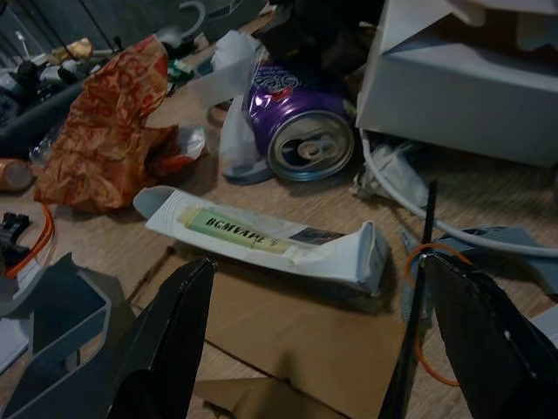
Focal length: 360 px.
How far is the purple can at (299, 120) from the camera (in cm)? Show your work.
True size ≈ 6.9 cm
Edges: (298, 180), (300, 68)
Size in pixels = √((300 - 298)² + (180 - 68)²) = 112 px
Distance from the camera = focal length · true size / size in pixels = 360 · 6.9 / 112 = 22.2 cm
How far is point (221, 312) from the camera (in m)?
0.178
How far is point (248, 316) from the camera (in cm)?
17.1
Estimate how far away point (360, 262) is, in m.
0.144
